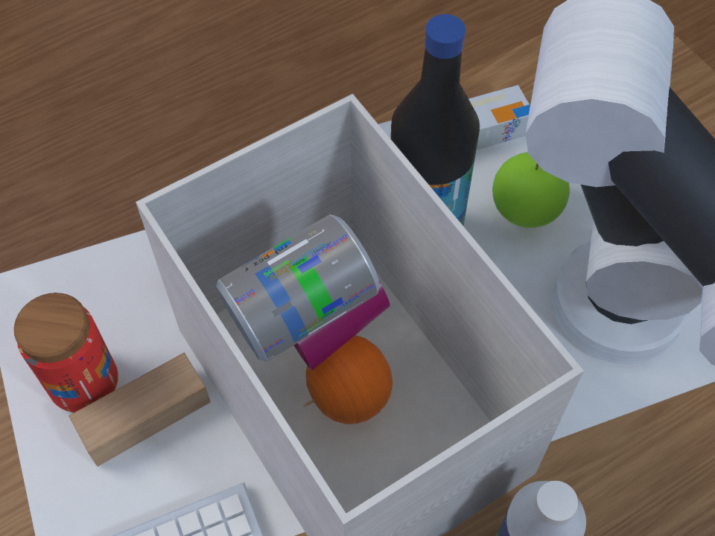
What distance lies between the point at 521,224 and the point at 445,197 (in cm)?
13.9

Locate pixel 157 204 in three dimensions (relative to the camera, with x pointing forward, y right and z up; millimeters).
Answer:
(779, -157, 50)

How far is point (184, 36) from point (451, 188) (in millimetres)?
1293

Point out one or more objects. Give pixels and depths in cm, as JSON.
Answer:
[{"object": "can", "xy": [299, 286], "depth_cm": 74.4}, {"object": "jar", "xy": [65, 351], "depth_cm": 81.6}]

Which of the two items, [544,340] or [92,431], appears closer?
[544,340]

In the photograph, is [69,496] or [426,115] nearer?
[426,115]

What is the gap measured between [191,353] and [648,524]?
0.443 meters

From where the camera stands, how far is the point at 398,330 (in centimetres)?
95.6

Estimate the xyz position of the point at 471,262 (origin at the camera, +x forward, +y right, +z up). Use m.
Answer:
(0.764, 0.088, 0.004)

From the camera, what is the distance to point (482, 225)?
1020mm

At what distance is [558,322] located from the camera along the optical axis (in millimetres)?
956

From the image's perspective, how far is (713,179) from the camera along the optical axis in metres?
0.685

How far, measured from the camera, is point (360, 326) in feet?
2.754

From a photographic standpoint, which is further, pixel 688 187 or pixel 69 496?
pixel 69 496

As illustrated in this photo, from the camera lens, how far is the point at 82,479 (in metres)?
0.884

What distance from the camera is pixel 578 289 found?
0.942 m

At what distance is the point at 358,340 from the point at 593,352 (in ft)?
0.756

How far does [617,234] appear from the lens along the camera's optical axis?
810mm
